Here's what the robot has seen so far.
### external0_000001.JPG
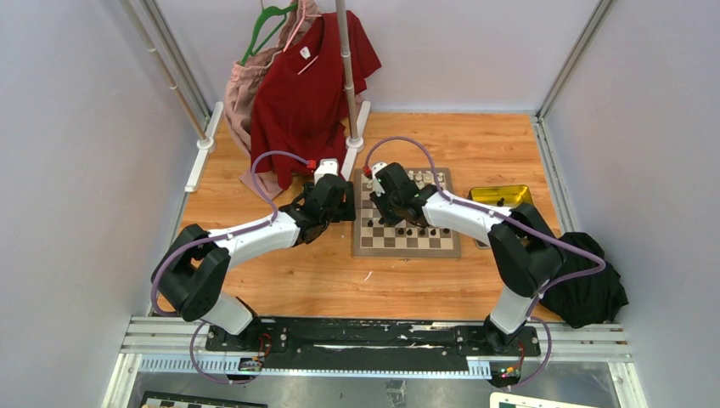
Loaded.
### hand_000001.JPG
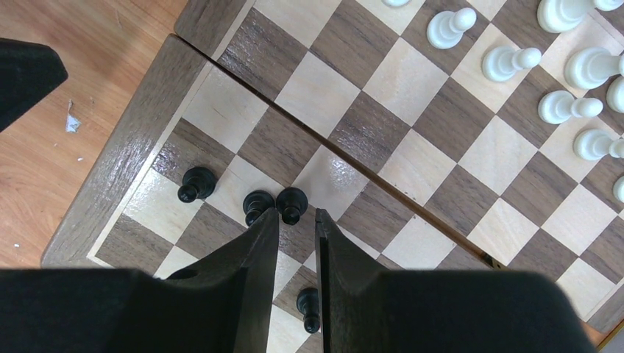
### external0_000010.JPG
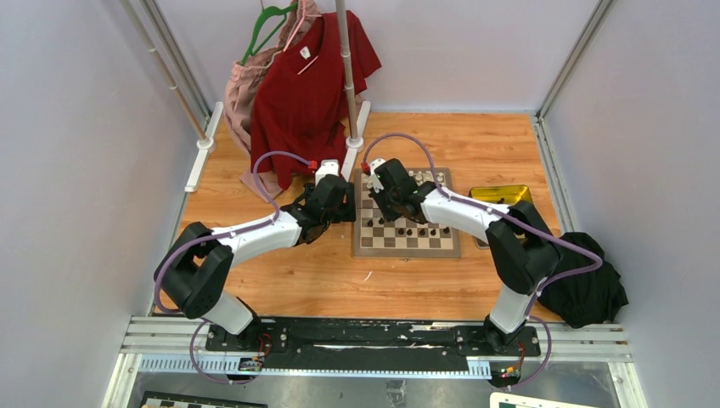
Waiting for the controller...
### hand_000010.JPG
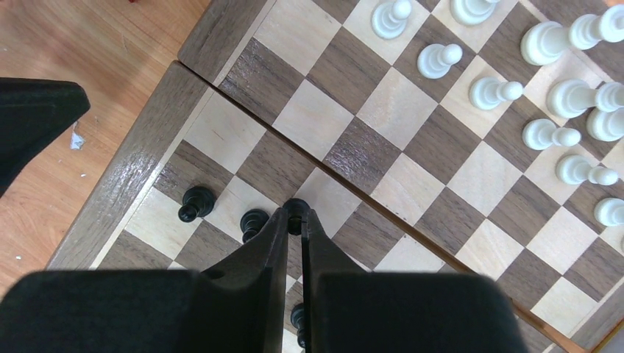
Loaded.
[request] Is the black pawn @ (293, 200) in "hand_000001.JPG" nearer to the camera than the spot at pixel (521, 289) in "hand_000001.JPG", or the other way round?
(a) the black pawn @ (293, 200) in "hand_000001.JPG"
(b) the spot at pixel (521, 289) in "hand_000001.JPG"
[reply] (b)
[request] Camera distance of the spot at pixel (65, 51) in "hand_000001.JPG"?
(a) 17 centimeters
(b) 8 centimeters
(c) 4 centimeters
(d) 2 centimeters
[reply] (a)
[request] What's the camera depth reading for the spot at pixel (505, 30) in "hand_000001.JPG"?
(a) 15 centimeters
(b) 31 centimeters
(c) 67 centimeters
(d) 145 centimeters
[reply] (a)
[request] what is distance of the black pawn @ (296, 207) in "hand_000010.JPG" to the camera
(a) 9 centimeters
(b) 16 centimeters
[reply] (b)
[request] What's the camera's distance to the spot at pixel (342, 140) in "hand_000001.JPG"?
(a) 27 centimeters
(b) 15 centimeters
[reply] (b)
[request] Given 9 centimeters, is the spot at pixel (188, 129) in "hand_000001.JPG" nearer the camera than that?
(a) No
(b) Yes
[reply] (a)
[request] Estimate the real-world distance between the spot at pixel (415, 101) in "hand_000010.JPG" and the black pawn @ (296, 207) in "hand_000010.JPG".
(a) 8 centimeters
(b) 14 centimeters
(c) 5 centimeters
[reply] (a)
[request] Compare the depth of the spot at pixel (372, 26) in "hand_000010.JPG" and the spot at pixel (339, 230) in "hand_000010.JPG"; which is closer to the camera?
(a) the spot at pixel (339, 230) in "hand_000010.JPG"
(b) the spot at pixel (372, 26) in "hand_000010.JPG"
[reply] (b)
